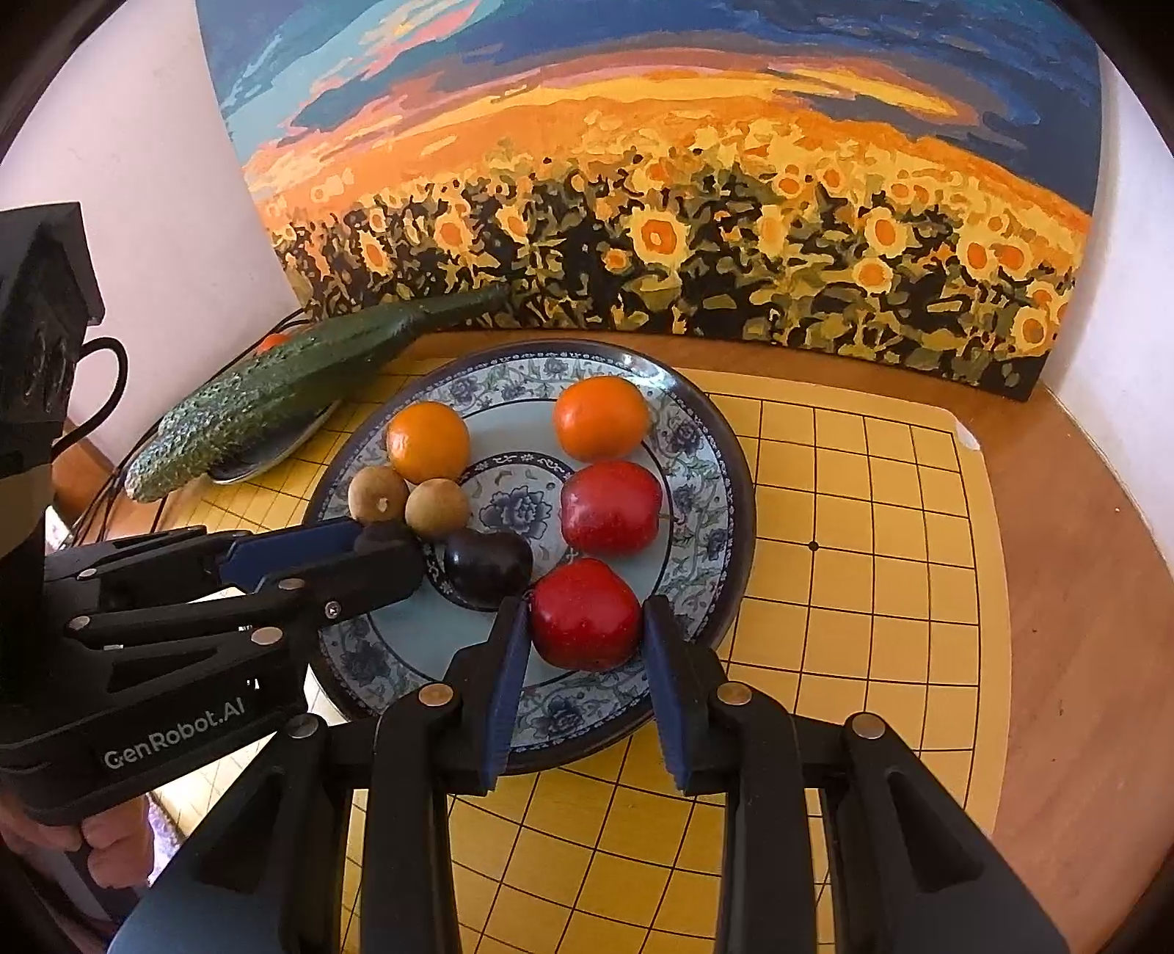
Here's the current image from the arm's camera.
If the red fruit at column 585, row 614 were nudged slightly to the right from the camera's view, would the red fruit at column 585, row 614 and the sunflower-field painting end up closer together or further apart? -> closer together
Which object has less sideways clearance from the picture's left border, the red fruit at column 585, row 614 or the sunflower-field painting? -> the red fruit
